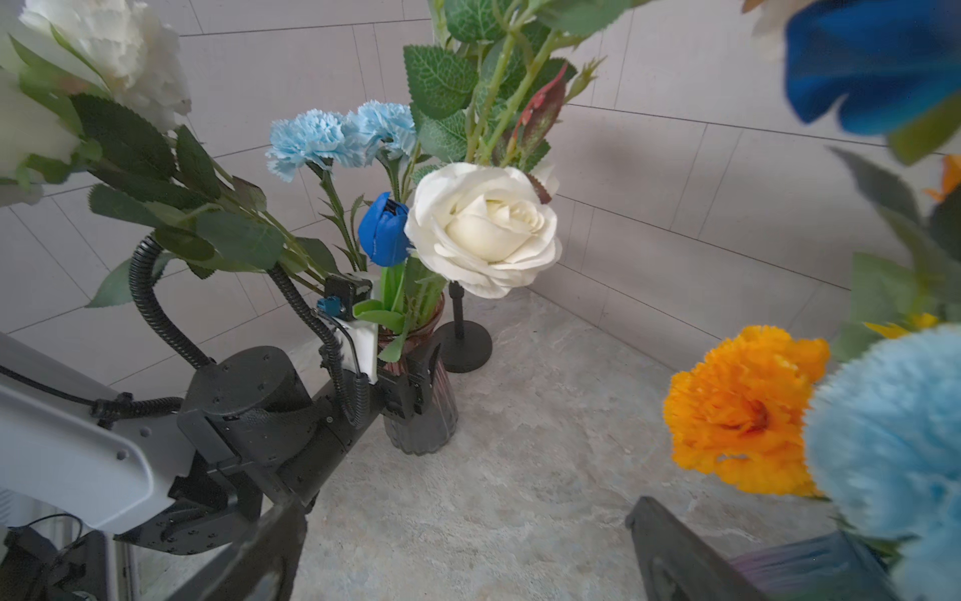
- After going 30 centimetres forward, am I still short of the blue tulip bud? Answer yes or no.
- no
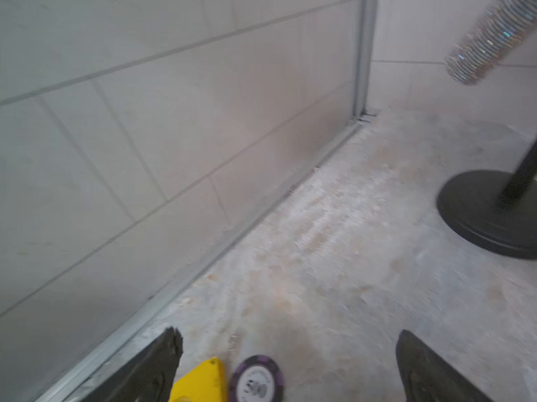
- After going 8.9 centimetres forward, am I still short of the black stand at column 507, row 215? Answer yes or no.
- yes
